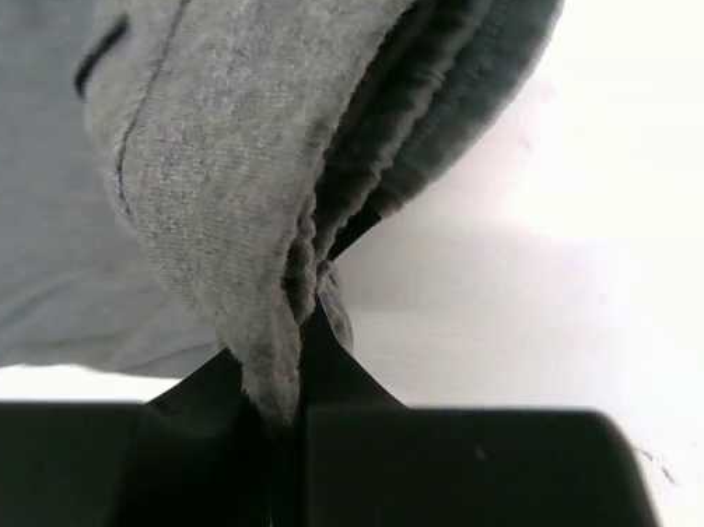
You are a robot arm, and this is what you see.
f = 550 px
Is the point at x=669, y=20 at less than 0.11 m from the camera? (yes/no) No.
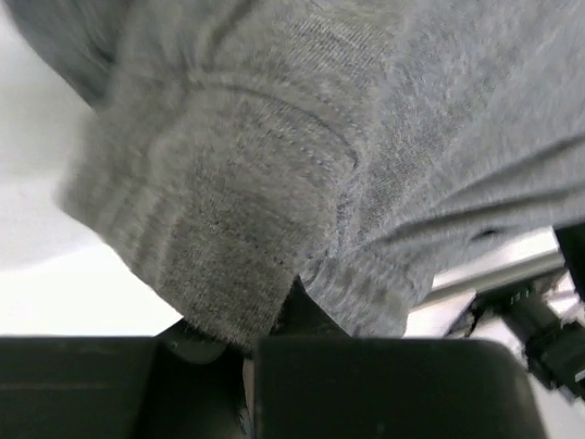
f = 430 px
Is the point at x=456, y=191 at less than 0.3 m from the camera? (yes/no) Yes.
